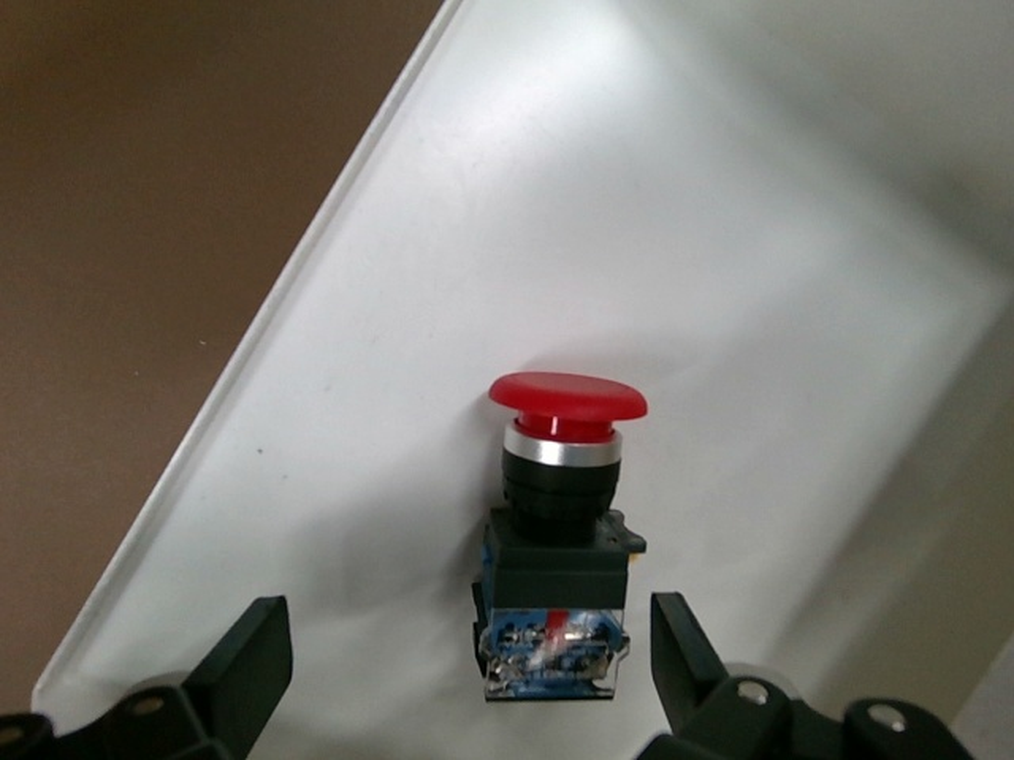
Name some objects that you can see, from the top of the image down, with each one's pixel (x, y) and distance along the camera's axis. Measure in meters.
white plastic tray: [602, 187], 0.165 m
red push button switch: [560, 407], 0.144 m

